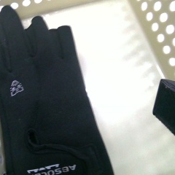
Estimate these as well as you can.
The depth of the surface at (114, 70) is 19.0 centimeters.
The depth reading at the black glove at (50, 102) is 13.8 centimeters.
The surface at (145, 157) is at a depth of 16.9 centimeters.
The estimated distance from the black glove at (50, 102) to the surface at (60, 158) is 4.7 centimeters.
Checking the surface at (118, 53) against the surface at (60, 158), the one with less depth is the surface at (60, 158).
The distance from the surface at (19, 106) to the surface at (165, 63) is 16.4 centimeters.
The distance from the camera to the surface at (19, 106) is 13.5 centimeters.
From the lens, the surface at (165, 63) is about 19.1 centimeters away.
